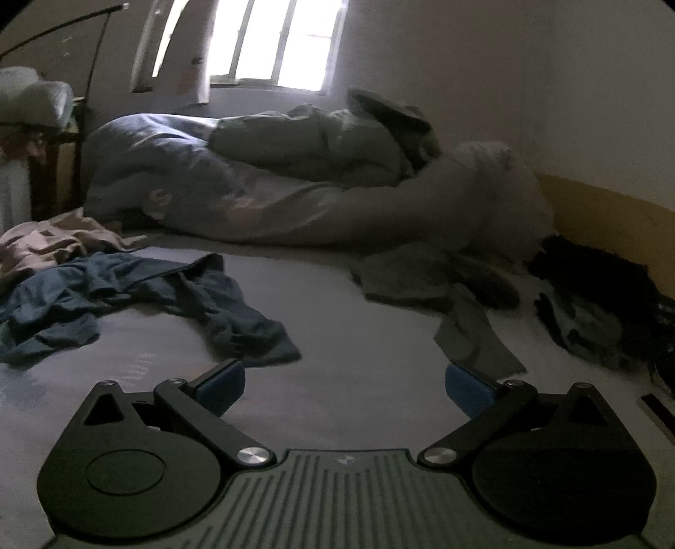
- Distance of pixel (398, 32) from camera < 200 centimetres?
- Yes
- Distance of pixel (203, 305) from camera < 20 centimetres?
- No
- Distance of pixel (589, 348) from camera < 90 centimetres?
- Yes
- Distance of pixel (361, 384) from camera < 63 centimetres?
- Yes
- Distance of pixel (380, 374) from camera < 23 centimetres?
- No
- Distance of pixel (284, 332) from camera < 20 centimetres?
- No
